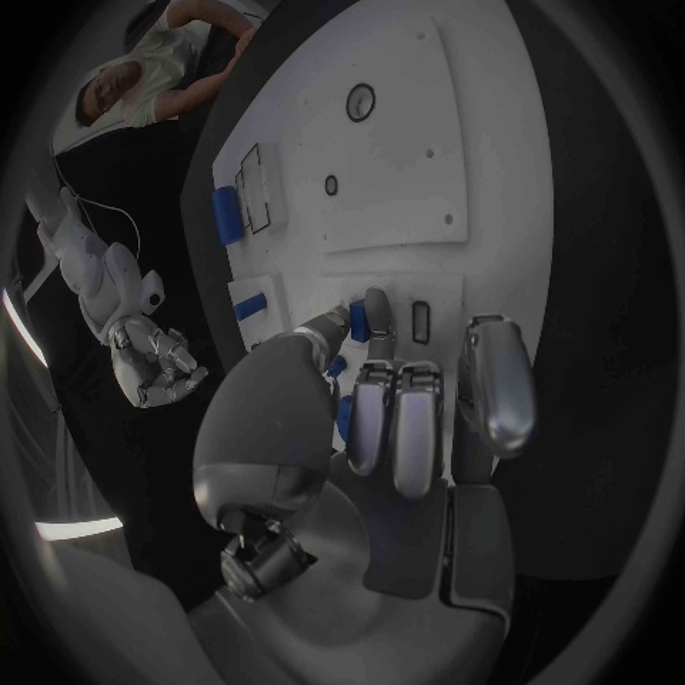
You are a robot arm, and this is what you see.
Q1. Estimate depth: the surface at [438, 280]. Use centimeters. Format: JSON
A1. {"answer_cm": 10.4}

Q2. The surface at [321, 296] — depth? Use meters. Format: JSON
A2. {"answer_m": 0.166}

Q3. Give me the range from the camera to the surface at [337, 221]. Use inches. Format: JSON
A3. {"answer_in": 5.1}

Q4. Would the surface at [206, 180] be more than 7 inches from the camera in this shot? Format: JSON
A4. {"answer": true}

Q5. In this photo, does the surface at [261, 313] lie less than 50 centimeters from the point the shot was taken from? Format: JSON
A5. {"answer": true}

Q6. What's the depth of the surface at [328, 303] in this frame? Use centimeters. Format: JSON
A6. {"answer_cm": 16.4}

